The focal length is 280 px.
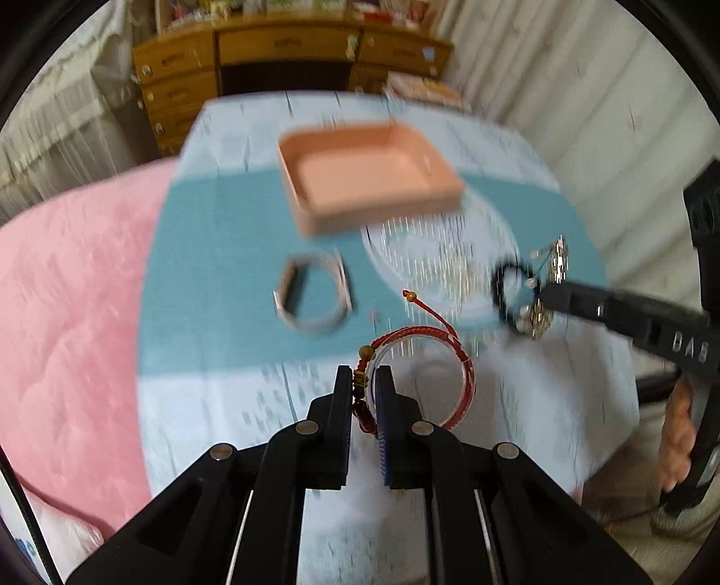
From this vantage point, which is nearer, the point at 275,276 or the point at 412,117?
the point at 275,276

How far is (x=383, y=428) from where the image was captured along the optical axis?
8.1 centimetres

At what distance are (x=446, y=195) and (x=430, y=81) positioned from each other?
82.4 cm

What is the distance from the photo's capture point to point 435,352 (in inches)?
9.44

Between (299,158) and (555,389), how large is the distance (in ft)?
1.324

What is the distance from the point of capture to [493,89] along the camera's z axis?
2.000ft

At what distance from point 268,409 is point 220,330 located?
0.077m

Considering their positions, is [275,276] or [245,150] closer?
[275,276]

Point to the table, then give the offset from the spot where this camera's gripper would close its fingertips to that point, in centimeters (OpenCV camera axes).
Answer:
[216, 270], offset (-13.0, -6.7, 10.0)

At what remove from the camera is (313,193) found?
0.914 feet

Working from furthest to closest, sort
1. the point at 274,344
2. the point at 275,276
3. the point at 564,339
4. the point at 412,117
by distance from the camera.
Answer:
1. the point at 412,117
2. the point at 564,339
3. the point at 275,276
4. the point at 274,344

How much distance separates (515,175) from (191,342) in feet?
1.707

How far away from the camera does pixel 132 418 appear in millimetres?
261

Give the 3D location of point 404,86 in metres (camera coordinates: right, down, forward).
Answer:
(0.140, -0.671, 0.643)

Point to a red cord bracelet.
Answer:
(421, 360)

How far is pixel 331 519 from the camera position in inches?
6.75

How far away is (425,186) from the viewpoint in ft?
1.028

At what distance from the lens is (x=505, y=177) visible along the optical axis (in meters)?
0.375

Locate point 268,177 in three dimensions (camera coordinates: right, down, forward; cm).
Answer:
(-10.3, -14.6, 28.1)
